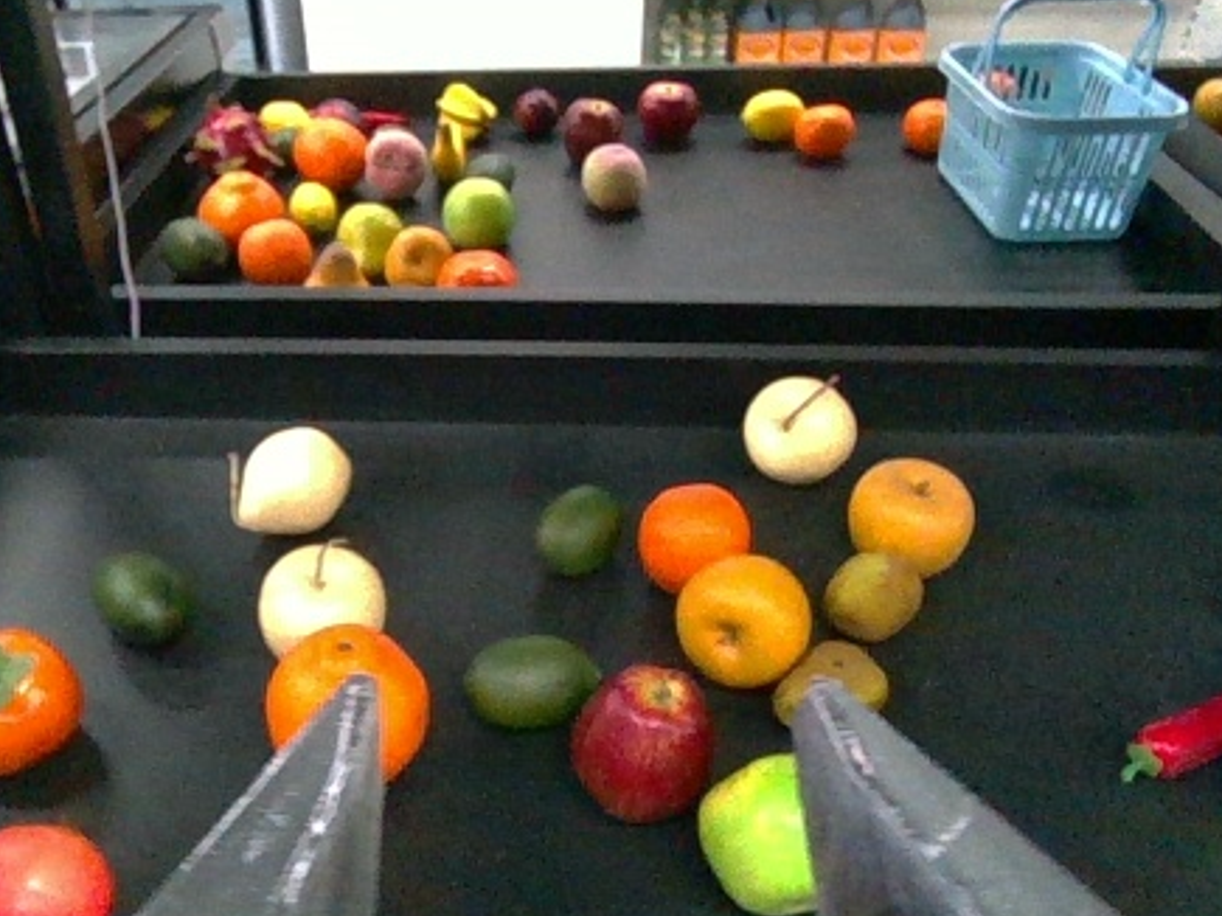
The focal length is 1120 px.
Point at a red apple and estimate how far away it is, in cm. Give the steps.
Location: (644, 740)
Edges: (643, 664), (643, 824)
Span in pixels = 824 - 664 = 160 px
Real span ≈ 8.9 cm
Depth = focal length * real span / span in pixels = 1120 * 8.9 / 160 = 62.3 cm
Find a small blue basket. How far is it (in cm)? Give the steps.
Location: (1052, 144)
Edges: (948, 116), (1186, 116)
Span in pixels = 1186 - 948 = 238 px
Real span ≈ 27.5 cm
Depth = focal length * real span / span in pixels = 1120 * 27.5 / 238 = 129.4 cm
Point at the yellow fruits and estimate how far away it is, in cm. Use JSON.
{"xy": [911, 512], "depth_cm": 79.0}
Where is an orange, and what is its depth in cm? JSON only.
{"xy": [304, 684], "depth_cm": 63.2}
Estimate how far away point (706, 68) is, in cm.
173.6
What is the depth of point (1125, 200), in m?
1.308
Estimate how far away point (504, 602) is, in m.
0.806
